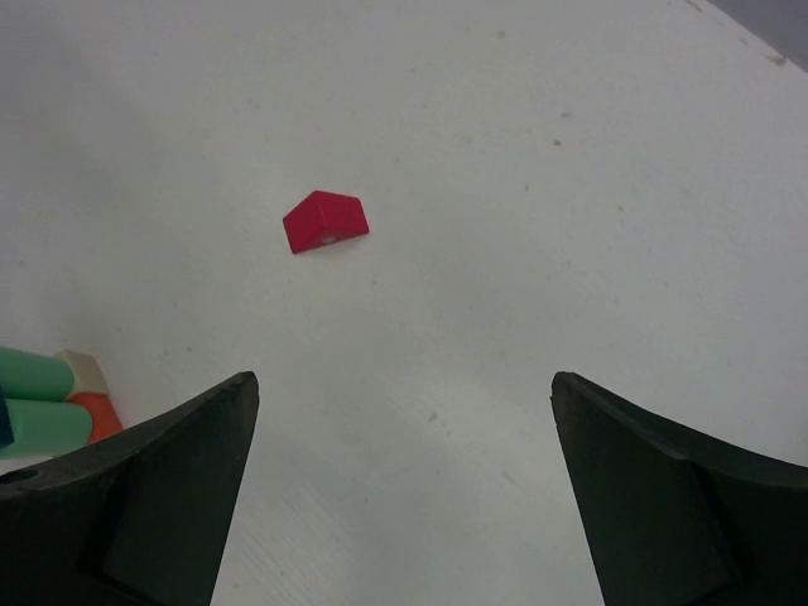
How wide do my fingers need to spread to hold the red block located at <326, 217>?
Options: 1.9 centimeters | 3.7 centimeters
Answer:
3.7 centimeters
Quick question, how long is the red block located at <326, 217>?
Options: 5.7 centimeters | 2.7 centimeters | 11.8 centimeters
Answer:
5.7 centimeters
